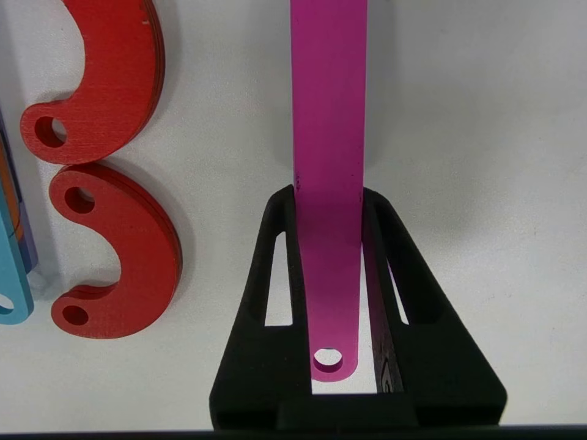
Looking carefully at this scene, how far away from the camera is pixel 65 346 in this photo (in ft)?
0.557

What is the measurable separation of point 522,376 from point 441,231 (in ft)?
0.273

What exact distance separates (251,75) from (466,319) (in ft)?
0.402

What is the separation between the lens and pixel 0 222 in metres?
0.131

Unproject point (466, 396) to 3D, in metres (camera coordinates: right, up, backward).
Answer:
(0.029, -0.030, -0.065)

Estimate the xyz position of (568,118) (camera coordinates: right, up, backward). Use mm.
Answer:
(86, 32, -121)

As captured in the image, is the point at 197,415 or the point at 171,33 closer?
the point at 171,33

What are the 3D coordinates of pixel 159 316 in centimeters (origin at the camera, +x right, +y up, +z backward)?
(-5.1, -3.7, -15.1)

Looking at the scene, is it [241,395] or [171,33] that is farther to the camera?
[171,33]

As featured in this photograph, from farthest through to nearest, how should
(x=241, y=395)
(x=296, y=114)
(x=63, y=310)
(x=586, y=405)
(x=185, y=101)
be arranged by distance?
(x=586, y=405), (x=63, y=310), (x=185, y=101), (x=296, y=114), (x=241, y=395)

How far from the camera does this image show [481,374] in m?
0.069

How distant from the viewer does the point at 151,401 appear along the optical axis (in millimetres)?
182

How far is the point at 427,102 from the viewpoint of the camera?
4.73 inches

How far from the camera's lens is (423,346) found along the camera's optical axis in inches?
2.94

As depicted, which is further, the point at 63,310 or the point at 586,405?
the point at 586,405

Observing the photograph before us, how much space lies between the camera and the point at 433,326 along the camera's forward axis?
3.09 inches

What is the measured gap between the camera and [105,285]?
0.154 meters

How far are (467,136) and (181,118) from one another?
0.299 feet

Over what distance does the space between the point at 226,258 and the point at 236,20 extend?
8.0cm

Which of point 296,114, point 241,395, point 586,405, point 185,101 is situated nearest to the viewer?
point 241,395

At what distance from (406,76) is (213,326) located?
0.118 metres

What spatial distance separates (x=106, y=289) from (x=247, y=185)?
0.070m

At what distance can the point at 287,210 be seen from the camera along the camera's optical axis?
11.2 centimetres
